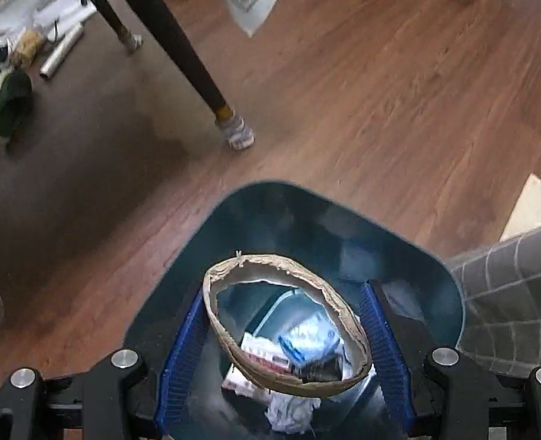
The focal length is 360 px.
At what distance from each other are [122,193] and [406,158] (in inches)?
21.73

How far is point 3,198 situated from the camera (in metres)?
0.756

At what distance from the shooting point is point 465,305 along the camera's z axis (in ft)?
0.911

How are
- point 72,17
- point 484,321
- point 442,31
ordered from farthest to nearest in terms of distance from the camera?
point 72,17 → point 442,31 → point 484,321

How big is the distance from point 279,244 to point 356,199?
0.811 feet

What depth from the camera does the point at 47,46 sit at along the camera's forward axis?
1.056 meters

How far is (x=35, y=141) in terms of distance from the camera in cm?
82.2

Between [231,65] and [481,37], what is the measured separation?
64.5 cm

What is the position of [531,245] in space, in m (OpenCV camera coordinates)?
(0.165, 0.019, 0.187)

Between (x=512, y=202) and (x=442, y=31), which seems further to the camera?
(x=442, y=31)

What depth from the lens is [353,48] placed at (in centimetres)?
76.1

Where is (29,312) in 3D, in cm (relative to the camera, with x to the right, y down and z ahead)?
(-49.5, 19.9, 60.9)

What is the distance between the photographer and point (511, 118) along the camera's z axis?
0.611 metres

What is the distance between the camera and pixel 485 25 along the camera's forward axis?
0.745 m

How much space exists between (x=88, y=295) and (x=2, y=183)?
0.483 metres

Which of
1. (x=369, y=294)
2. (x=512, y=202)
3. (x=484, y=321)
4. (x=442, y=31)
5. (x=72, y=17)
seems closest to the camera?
(x=369, y=294)

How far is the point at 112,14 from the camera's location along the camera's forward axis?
0.782 metres

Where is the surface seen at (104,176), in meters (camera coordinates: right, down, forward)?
(-0.359, -0.089, 0.718)

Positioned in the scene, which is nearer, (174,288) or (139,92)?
(174,288)

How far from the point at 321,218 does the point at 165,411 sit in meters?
0.269

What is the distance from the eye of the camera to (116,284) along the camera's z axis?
1.987ft

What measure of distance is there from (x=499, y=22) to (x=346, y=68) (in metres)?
0.510

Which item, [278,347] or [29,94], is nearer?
[278,347]
